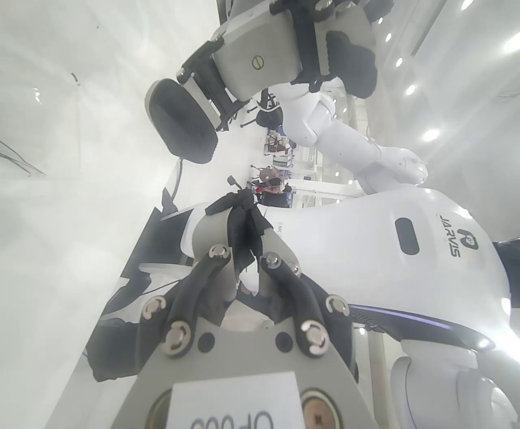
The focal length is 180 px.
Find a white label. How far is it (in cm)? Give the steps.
Location: (266, 401)
Endpoints: (170, 400), (300, 400)
Size in pixels = 300 - 170 = 130 px
True size: about 3.3 cm
Depth = focal length * true size / size in pixels = 180 * 3.3 / 130 = 4.6 cm
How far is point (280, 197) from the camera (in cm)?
403.3
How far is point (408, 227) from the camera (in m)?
0.322
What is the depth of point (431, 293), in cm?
28.0
